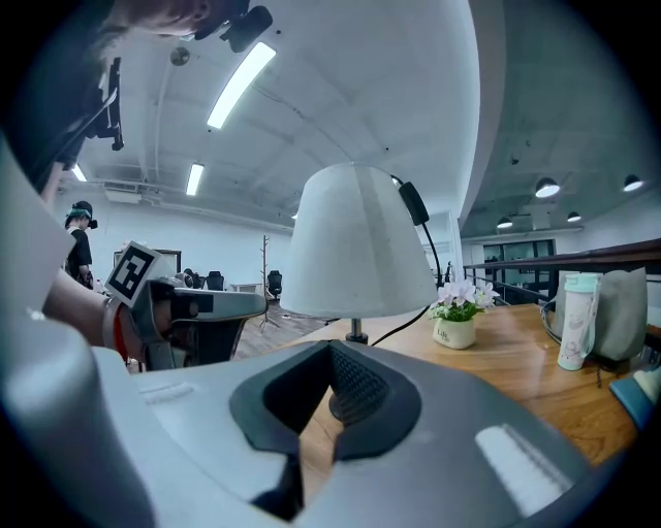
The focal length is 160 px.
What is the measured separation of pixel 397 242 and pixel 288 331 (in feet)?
9.085

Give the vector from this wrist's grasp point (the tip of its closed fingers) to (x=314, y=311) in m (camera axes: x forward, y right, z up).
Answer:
(0.024, -0.008, 0.011)

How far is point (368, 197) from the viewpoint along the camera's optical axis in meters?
0.148

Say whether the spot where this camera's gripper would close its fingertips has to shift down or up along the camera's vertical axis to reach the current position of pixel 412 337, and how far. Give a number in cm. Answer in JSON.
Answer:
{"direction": "down", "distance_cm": 19.6}

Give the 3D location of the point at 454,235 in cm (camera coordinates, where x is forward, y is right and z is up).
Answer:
(341.2, 320.1, 72.8)

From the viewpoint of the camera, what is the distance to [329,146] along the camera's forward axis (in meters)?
2.834

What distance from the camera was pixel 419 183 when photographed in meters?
3.603

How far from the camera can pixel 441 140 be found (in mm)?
2208

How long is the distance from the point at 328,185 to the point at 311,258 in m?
0.083

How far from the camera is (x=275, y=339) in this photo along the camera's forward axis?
2.175 m

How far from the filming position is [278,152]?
9.392 feet

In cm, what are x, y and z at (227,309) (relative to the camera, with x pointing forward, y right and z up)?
(14.2, -10.8, -4.8)

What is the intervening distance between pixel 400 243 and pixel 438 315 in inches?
13.68

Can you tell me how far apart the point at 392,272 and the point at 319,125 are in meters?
3.299

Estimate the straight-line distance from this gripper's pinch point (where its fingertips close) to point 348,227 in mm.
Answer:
95

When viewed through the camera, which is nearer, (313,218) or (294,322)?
(313,218)

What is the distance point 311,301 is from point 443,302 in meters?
0.382

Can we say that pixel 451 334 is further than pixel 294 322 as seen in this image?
No

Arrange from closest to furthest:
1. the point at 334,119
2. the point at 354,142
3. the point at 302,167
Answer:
1. the point at 334,119
2. the point at 354,142
3. the point at 302,167

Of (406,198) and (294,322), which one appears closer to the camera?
(406,198)

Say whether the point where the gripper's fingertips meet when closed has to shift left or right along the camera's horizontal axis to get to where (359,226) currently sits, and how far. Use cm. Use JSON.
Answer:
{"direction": "right", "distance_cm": 3.3}

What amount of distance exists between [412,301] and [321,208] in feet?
0.403

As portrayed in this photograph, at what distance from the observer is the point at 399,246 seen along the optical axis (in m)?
0.137

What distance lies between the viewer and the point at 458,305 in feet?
1.058

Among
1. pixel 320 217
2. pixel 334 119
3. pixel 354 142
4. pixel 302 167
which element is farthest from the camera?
pixel 302 167

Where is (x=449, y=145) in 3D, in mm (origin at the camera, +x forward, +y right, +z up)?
(2245, 2378, 2374)

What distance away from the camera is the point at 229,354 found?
0.152 m
